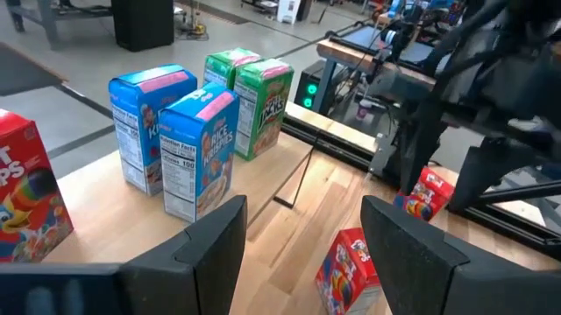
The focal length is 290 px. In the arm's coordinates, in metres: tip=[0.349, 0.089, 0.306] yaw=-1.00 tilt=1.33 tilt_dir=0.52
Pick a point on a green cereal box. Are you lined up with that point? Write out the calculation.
Green cereal box: pixel (264, 77)
Where the gripper would land if lowered vertically: below the picture
Error right in the picture ≈ -0.025 m
Error up in the picture ≈ 0.246 m
Picture right, in the arm's axes = (cos(yaw), sin(yaw)) = (cos(-1.00), sin(-1.00)) = (0.540, -0.841)
Picture up, in the arm's axes = (-sin(yaw), cos(yaw)) = (0.841, 0.540)
Move = error right × picture right + error up × picture up = -0.025 × (0.540, -0.841) + 0.246 × (0.841, 0.540) = (0.193, 0.154) m
New position = tip + move = (0.349, 0.089) + (0.193, 0.154) = (0.542, 0.243) m
Distance to move = √(0.193² + 0.154²) = 0.247 m
Lined up (within 0.02 m)? 0.247 ≥ 0.02, so no
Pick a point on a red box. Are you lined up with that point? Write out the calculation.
Red box: pixel (36, 224)
Where the gripper would land if lowered vertically: below the picture
Error right in the picture ≈ -0.180 m
Error up in the picture ≈ 0.072 m
Picture right, in the arm's axes = (cos(yaw), sin(yaw)) = (cos(-1.00), sin(-1.00)) = (0.540, -0.841)
Picture up, in the arm's axes = (-sin(yaw), cos(yaw)) = (0.841, 0.540)
Move = error right × picture right + error up × picture up = -0.180 × (0.540, -0.841) + 0.072 × (0.841, 0.540) = (-0.037, 0.190) m
New position = tip + move = (0.349, 0.089) + (-0.037, 0.190) = (0.312, 0.279) m
Distance to move = √((-0.037)² + 0.190²) = 0.194 m
Lined up (within 0.02 m)? 0.194 ≥ 0.02, so no
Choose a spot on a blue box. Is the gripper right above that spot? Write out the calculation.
Blue box: pixel (145, 90)
Where the gripper would land if lowered vertically: below the picture
Error right in the picture ≈ -0.126 m
Error up in the picture ≈ 0.158 m
Picture right, in the arm's axes = (cos(yaw), sin(yaw)) = (cos(-1.00), sin(-1.00)) = (0.540, -0.841)
Picture up, in the arm's axes = (-sin(yaw), cos(yaw)) = (0.841, 0.540)
Move = error right × picture right + error up × picture up = -0.126 × (0.540, -0.841) + 0.158 × (0.841, 0.540) = (0.065, 0.191) m
New position = tip + move = (0.349, 0.089) + (0.065, 0.191) = (0.414, 0.280) m
Distance to move = √(0.065² + 0.191²) = 0.202 m
Lined up (within 0.02 m)? 0.202 ≥ 0.02, so no
